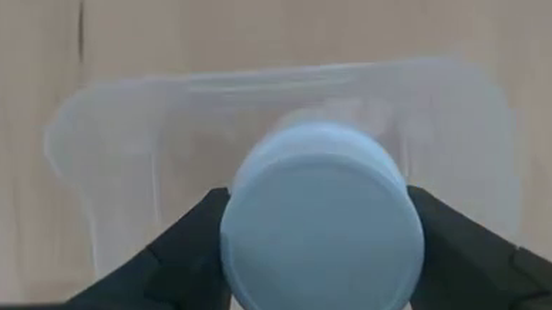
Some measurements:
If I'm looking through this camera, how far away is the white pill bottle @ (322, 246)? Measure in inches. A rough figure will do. Looks like 3 in.
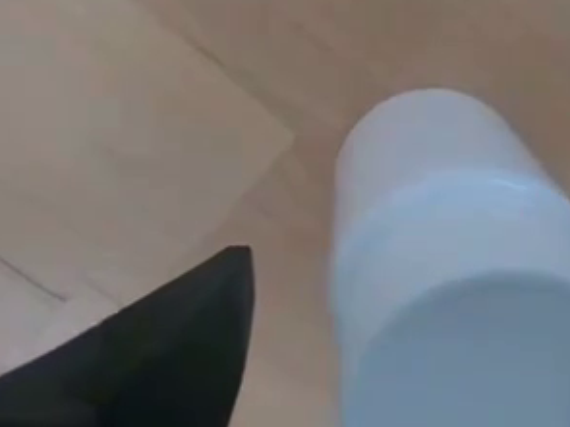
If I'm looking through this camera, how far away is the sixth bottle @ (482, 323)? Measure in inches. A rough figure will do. Looks like 3 in.
